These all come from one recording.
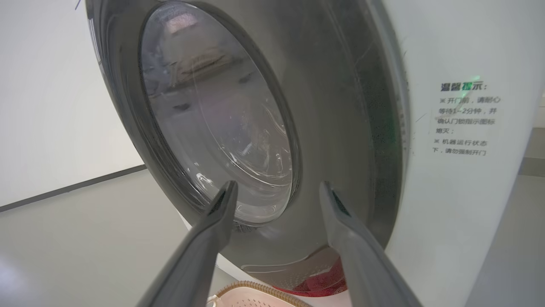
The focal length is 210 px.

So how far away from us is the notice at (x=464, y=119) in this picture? 111 mm.
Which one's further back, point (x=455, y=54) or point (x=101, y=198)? Point (x=101, y=198).
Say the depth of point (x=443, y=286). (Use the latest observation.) 162 mm.
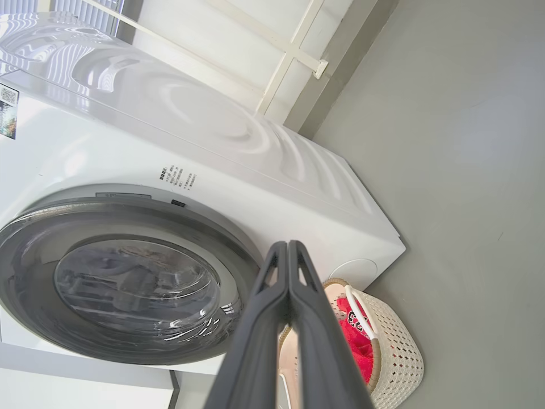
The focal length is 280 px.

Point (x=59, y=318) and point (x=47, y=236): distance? 209 mm.
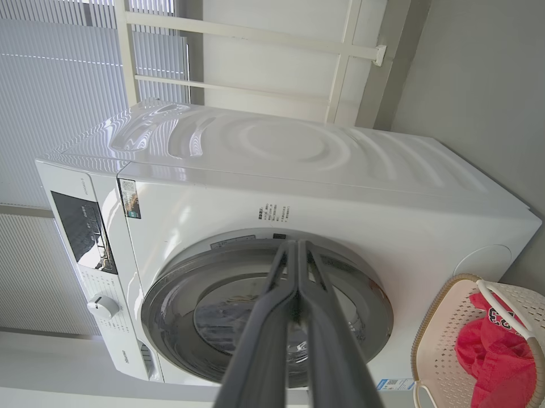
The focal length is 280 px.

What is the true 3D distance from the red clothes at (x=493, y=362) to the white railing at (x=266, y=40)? 1108 mm.
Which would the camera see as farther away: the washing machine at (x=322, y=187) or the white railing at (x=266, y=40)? The white railing.
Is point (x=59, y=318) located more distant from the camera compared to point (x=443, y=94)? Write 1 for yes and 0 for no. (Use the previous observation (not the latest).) 0
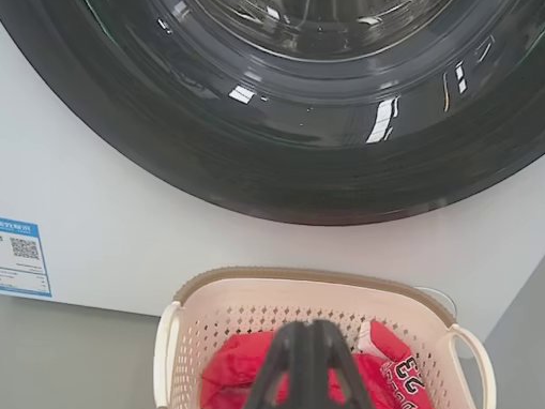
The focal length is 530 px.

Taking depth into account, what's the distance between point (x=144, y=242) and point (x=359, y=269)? 215 mm.
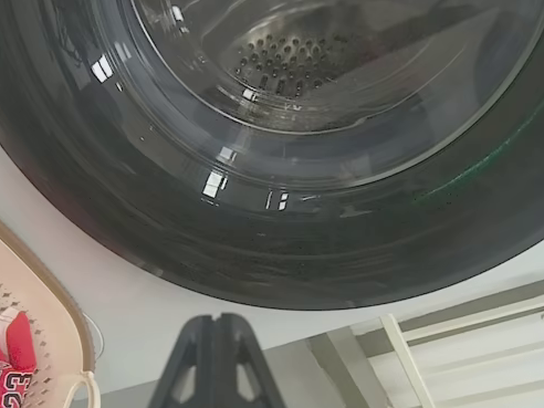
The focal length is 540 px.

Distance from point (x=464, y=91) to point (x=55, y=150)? 277 mm.
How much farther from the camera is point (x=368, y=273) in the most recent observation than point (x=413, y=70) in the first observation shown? 287 mm.
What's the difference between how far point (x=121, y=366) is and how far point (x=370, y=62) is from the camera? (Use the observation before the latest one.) 137 mm.
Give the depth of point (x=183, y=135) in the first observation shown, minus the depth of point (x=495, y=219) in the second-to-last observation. -129 mm.
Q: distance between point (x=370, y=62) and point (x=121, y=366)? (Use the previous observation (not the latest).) 395 mm.
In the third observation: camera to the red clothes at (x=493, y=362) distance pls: 372 mm.
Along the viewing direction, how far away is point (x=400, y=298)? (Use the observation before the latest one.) 522 mm.
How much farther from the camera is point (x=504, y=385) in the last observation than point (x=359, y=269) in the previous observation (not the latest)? 845 mm.
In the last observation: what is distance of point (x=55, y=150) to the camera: 364 mm.
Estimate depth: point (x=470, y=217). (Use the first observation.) 129 mm.
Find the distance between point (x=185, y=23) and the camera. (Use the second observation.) 1011 mm.
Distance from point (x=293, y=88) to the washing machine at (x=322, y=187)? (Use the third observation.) 855 mm.
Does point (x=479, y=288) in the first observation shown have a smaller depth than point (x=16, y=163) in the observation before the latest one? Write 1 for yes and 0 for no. 1
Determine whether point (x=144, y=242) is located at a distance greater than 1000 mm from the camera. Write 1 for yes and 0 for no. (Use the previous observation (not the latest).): 0
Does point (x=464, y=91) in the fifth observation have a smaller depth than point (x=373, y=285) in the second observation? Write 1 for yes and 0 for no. 1
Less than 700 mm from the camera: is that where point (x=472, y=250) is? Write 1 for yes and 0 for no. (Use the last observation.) 1
